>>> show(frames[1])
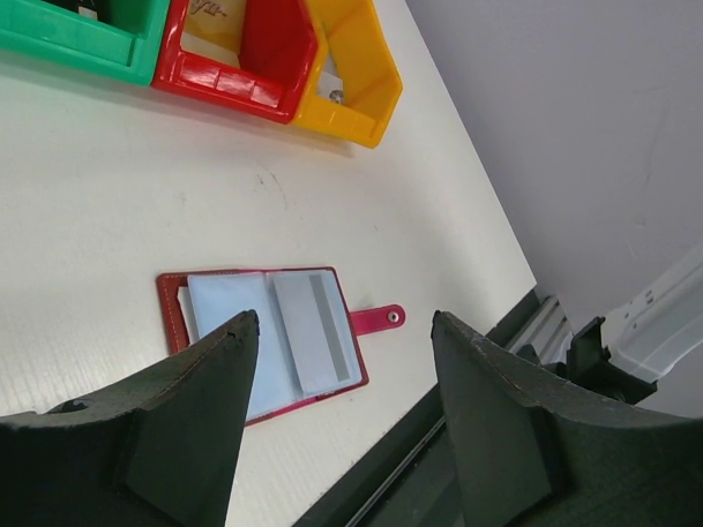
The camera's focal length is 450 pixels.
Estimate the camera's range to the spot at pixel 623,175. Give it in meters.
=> 0.699 metres
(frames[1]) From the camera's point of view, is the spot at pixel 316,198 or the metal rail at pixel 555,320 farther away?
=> The metal rail at pixel 555,320
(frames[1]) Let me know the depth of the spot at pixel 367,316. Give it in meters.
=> 0.397 metres
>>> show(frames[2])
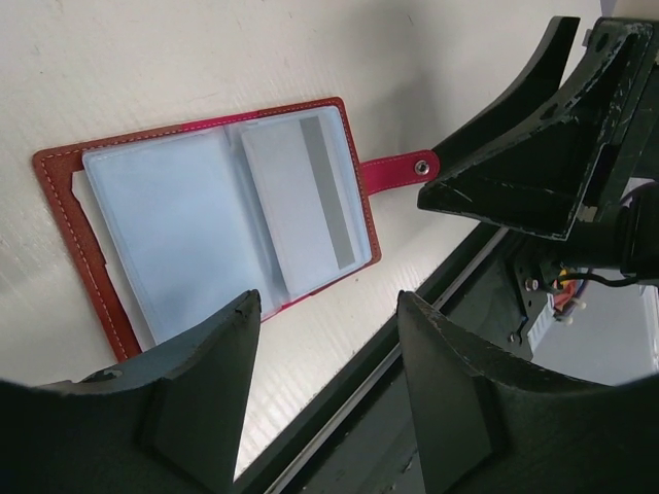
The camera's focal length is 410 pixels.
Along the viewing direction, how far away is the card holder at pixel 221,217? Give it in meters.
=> 0.188 metres
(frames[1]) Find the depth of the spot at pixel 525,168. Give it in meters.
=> 0.777 metres
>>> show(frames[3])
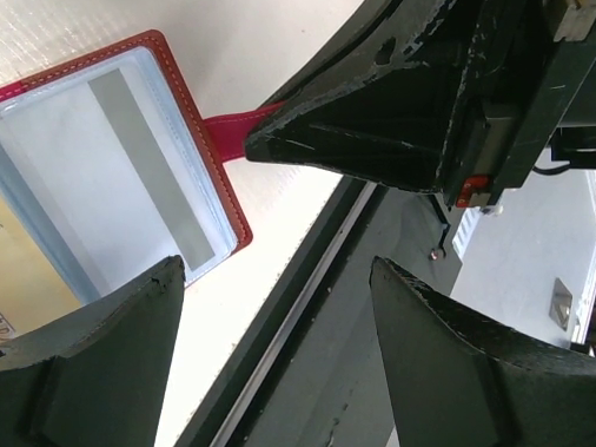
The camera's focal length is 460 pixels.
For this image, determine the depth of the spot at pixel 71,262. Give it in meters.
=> 0.165 metres
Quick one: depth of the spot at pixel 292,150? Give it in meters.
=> 0.188 metres
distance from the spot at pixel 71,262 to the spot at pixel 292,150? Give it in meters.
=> 0.094 metres
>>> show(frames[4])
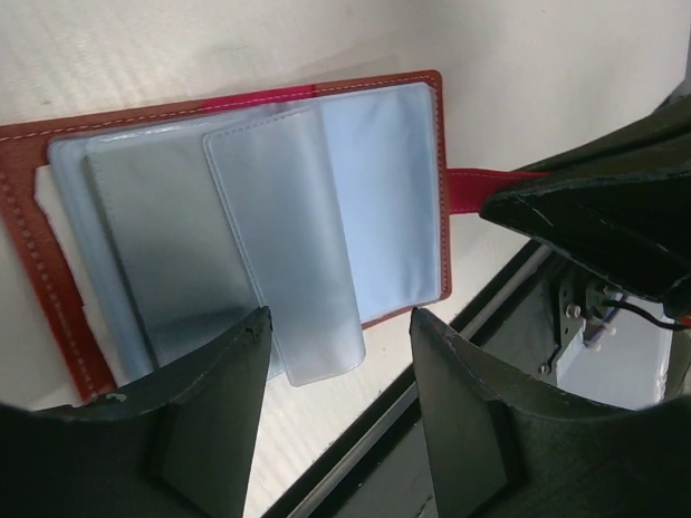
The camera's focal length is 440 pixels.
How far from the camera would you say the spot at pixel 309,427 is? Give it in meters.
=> 0.197 metres
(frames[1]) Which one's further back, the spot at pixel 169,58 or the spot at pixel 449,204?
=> The spot at pixel 449,204
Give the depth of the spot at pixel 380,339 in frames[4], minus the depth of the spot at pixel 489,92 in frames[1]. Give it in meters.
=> -0.564 metres
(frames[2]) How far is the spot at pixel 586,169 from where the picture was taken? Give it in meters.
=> 0.194 metres
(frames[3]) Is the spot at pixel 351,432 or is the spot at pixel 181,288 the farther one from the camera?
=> The spot at pixel 351,432
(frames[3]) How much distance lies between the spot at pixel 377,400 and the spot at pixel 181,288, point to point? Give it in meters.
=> 0.225 metres
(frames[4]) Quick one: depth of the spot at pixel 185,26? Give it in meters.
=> 0.129 metres
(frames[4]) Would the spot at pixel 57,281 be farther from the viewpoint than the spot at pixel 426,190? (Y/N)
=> N
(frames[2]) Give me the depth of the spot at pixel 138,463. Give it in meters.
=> 0.062 metres
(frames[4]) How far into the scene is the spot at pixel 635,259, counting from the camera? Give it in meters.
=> 0.172 metres
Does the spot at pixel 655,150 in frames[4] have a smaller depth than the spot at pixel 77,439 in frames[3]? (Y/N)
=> N
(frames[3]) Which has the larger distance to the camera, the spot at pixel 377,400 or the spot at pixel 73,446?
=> The spot at pixel 377,400
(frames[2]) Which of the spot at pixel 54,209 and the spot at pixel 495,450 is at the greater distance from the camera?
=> The spot at pixel 54,209
